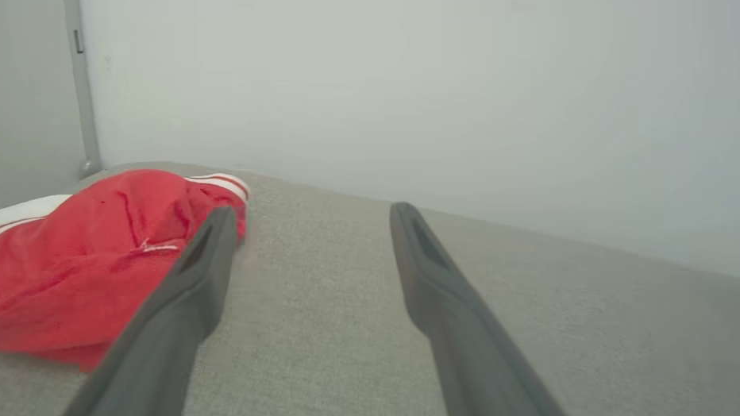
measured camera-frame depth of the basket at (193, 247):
not in the image
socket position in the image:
not visible
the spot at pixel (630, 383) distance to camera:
0.295 metres
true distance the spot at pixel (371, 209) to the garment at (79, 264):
0.308 metres
